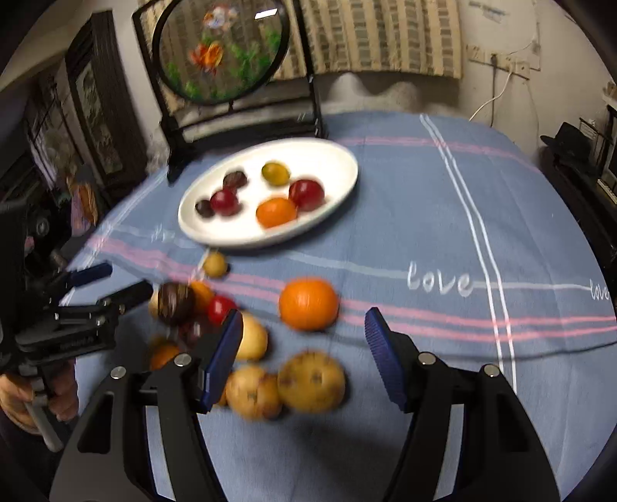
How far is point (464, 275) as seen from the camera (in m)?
0.183

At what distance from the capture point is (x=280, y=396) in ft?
0.434

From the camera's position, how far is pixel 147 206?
403 millimetres

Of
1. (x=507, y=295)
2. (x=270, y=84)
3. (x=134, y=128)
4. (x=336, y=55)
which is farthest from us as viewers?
(x=134, y=128)

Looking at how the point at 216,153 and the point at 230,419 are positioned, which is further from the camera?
the point at 216,153

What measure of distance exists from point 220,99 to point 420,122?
1.383ft

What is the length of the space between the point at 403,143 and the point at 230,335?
401 millimetres

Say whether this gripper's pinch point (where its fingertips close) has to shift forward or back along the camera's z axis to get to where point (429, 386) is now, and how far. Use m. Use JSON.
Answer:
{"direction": "back", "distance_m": 0.070}

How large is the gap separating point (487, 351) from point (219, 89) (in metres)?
0.559

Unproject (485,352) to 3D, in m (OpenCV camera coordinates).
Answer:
(0.141, 0.079, 0.133)

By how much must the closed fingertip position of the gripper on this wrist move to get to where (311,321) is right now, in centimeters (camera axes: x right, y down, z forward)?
(0.3, 1.3, 3.5)

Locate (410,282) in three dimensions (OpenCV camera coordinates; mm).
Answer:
(93, 27, 195)

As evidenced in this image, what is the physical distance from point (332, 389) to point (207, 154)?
57.2 cm

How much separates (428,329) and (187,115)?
4.826ft

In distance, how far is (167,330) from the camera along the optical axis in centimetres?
20.7

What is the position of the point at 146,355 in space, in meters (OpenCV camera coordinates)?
(-0.164, 0.107, 0.187)

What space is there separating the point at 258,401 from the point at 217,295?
0.319 ft

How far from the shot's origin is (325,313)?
16.5 centimetres

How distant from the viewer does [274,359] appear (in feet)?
0.572

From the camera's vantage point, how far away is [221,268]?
23.5 centimetres

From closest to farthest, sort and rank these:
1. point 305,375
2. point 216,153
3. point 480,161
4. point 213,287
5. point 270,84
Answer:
point 305,375 → point 213,287 → point 480,161 → point 216,153 → point 270,84

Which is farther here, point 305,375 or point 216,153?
point 216,153

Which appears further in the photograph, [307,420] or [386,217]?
[386,217]

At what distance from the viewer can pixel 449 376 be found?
0.062 m

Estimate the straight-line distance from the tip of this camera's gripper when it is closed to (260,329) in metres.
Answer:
0.056

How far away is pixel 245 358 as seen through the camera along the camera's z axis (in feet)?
0.516

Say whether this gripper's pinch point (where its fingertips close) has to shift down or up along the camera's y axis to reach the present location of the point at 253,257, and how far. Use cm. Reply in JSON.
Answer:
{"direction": "up", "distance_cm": 3.1}
